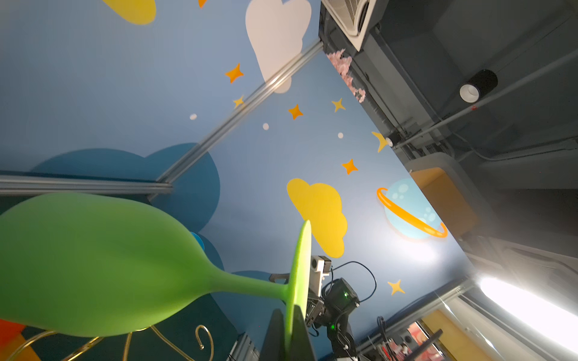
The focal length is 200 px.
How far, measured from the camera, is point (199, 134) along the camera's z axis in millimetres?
803

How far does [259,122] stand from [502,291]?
97.0cm

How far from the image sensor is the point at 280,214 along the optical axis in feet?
2.799

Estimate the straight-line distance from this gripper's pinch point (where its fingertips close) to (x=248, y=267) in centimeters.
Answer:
83.8

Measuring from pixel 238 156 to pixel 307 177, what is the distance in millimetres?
305

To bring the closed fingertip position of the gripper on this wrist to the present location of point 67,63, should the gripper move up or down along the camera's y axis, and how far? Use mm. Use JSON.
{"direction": "up", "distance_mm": 278}

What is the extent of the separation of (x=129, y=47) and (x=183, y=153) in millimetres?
479

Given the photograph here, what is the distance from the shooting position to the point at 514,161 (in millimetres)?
1883

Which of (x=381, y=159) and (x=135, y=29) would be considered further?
(x=381, y=159)

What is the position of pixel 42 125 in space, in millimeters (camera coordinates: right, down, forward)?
(-494, -146, 416)

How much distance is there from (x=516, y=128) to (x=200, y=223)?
3.253 meters

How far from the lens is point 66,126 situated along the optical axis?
0.448 metres

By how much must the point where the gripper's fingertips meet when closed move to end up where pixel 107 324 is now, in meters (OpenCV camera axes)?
(-0.088, 0.007, 0.007)

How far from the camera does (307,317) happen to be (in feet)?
1.472

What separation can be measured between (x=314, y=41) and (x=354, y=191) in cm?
55.5

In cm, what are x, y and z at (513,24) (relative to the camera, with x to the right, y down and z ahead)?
(203.0, -147.1, 182.0)

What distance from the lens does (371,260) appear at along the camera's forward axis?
2.687 feet

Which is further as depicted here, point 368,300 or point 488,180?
point 488,180

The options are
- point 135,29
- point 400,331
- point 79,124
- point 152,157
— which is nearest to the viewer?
point 135,29

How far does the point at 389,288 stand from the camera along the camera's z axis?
81.7 cm

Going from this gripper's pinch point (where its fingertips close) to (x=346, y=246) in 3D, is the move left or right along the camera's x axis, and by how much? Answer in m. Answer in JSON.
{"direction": "right", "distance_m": 0.253}

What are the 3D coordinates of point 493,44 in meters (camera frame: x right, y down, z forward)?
(2.059, -1.447, 2.017)

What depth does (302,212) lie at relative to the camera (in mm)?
841

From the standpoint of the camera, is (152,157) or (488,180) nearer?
(152,157)

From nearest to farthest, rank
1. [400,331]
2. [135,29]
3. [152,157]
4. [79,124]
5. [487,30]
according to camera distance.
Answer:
[135,29] → [79,124] → [152,157] → [400,331] → [487,30]

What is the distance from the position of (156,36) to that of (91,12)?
102 mm

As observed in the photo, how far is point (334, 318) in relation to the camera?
0.520 m
